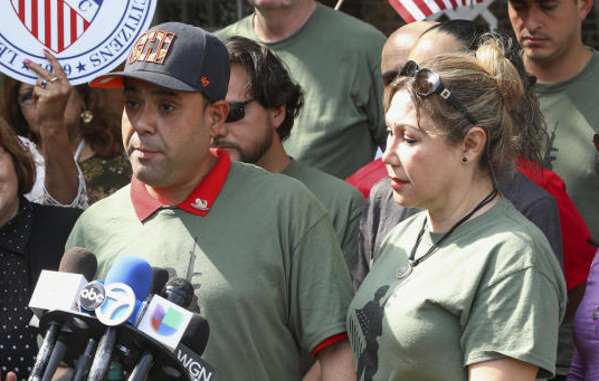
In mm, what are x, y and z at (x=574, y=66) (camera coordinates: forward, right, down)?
(4584, 1020, -460)

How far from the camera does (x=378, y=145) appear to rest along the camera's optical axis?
5044 millimetres

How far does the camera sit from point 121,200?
3278 mm

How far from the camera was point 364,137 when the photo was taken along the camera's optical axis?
4.98 meters

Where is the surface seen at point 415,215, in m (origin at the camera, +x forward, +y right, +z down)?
(3.31, 0.31, 0.07)

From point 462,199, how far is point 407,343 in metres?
0.38

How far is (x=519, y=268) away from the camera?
279cm

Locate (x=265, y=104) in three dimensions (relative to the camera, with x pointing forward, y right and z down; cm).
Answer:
(409, -12, -29)

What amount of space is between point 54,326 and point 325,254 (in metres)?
1.00

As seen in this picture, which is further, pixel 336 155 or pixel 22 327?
pixel 336 155

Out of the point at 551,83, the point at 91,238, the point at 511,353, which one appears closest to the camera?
the point at 511,353

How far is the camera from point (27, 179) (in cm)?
409

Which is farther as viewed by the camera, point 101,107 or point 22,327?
point 101,107

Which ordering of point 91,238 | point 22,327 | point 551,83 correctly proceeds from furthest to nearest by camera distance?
point 551,83 → point 22,327 → point 91,238

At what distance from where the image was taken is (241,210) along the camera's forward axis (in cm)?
316

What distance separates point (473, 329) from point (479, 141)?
47 centimetres

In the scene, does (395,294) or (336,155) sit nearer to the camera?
(395,294)

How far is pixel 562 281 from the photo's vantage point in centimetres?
291

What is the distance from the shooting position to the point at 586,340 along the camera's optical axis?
346cm

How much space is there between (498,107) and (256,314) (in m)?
0.79

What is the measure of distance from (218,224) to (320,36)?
2.06 metres

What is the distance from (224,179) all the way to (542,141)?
4.38 ft

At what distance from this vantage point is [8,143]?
13.3ft
